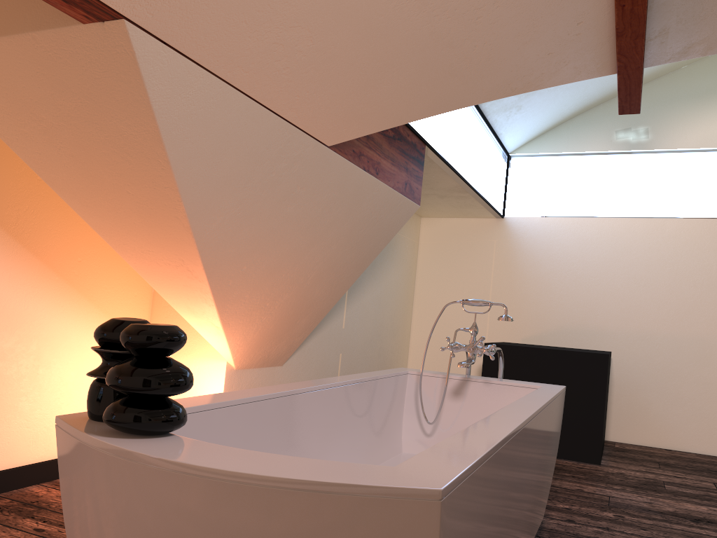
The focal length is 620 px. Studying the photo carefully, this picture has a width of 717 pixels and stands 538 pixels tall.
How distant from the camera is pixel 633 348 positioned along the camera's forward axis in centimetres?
526

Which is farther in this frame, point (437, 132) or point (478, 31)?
point (437, 132)

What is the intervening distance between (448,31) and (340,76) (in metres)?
0.39

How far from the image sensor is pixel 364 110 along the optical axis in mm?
2307

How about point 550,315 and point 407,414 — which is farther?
point 550,315

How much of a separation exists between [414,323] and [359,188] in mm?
3306

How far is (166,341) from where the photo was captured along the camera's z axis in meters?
1.12

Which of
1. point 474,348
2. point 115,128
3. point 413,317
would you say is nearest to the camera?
point 115,128

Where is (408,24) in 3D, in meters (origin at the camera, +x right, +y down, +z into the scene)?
(0.16, -0.84, 1.93)

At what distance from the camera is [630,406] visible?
525 centimetres

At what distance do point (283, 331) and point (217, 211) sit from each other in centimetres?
132

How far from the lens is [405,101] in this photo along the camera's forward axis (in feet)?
7.78

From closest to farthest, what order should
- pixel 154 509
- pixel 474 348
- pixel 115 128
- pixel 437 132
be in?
pixel 154 509 < pixel 115 128 < pixel 474 348 < pixel 437 132

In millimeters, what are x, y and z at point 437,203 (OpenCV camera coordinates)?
(676, -775, 5328)

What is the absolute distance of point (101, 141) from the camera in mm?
1903

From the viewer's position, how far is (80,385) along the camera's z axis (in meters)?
3.10

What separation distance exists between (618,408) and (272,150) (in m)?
4.24

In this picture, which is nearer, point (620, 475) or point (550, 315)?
point (620, 475)

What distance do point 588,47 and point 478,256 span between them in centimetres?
343

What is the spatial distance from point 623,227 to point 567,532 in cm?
332

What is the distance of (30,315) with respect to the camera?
281 centimetres

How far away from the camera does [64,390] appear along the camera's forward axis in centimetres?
302

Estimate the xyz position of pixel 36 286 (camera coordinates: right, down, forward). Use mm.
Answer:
(-1466, -32, 2822)
